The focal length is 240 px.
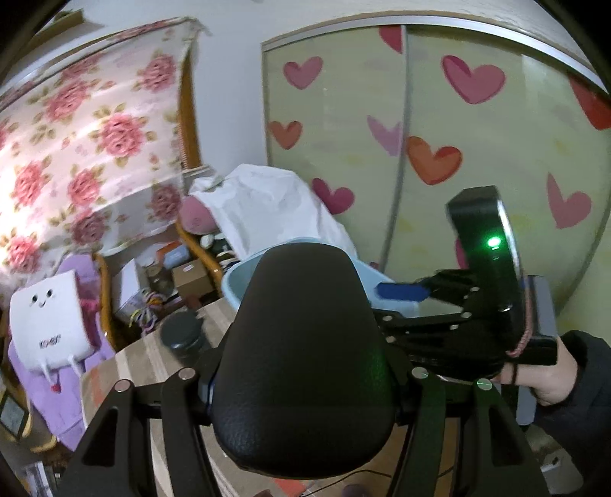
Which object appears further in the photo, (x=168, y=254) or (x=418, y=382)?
(x=168, y=254)

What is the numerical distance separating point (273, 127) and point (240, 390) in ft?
4.18

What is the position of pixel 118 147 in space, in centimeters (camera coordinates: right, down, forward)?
(-75.2, -48.1, 65.4)

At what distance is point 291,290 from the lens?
0.10 metres

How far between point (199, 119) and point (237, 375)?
3.818ft

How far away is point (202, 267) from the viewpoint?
3.000 feet

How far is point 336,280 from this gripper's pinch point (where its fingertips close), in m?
0.04

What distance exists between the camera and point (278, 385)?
6.6cm

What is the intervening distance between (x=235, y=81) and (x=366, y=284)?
112.2 centimetres

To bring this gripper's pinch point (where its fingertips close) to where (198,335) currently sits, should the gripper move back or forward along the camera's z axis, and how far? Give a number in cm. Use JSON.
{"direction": "forward", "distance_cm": 15.5}

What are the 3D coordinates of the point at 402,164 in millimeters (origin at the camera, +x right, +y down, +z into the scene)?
(346, -344, 702)

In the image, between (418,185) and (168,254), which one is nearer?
(418,185)

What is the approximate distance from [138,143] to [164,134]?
0.12 meters

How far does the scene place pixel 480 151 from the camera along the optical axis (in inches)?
19.08

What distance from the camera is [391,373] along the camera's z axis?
0.259ft

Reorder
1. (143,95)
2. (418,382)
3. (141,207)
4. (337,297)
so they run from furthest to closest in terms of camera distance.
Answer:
(141,207) → (143,95) → (337,297) → (418,382)

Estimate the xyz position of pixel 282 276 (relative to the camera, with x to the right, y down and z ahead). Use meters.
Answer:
(-0.009, 0.005, 0.110)

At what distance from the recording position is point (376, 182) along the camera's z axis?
0.81 metres

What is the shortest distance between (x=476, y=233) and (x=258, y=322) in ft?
0.35

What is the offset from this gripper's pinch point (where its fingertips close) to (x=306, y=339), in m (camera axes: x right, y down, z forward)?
(0.002, -0.009, -0.051)

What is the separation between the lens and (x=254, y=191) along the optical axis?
34.82 inches

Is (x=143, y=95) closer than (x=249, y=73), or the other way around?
(x=143, y=95)

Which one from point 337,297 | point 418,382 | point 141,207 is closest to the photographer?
point 418,382

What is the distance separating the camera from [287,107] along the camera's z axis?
0.94 m

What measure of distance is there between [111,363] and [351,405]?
641 mm

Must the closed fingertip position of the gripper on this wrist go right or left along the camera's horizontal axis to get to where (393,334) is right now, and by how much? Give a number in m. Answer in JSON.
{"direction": "right", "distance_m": 0.064}

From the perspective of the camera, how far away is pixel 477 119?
0.44 m
